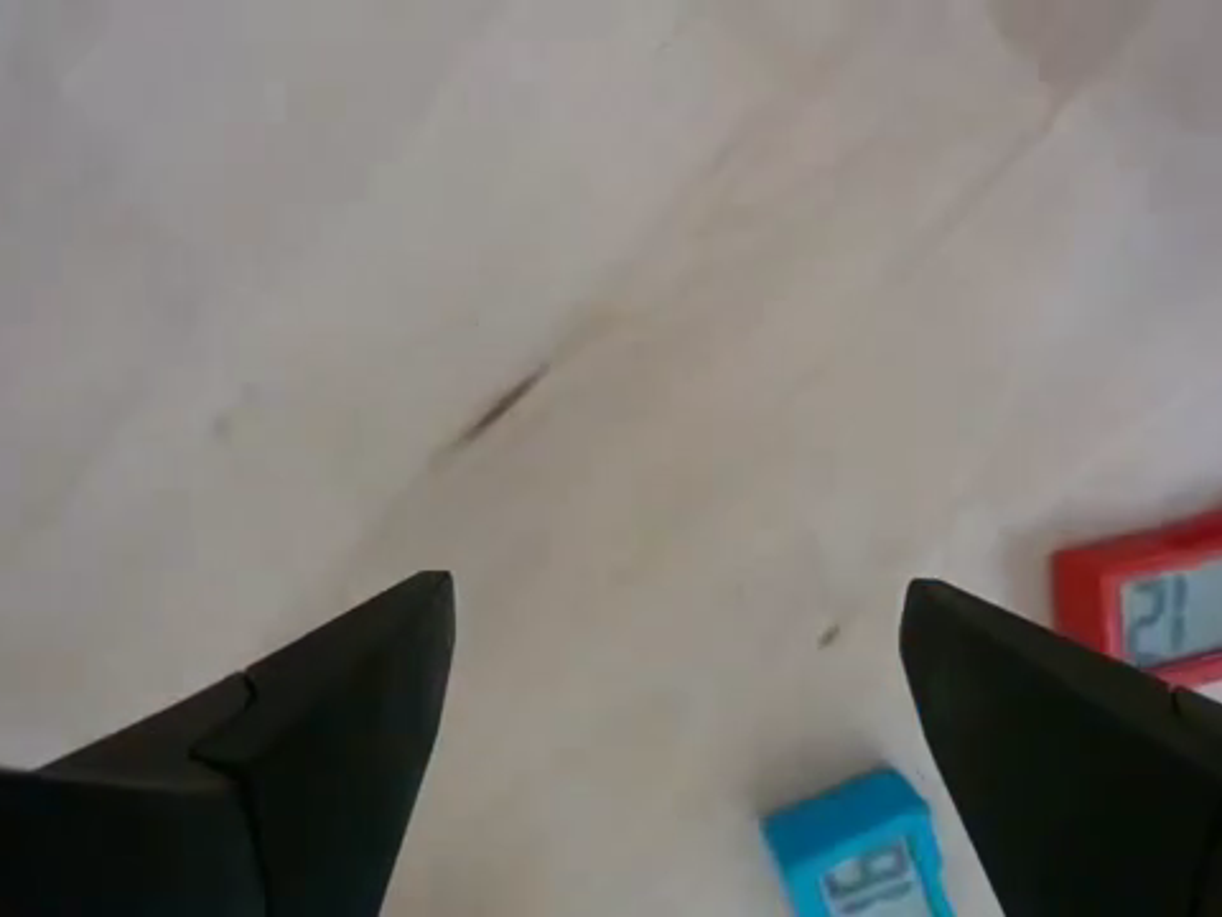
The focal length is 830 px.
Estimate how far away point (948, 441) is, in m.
0.182
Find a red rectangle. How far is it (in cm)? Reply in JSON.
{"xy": [1207, 592], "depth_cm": 18.6}
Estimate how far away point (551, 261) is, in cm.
16.3
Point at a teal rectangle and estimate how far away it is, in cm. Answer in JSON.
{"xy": [866, 862], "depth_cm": 18.8}
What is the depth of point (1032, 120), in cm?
17.1
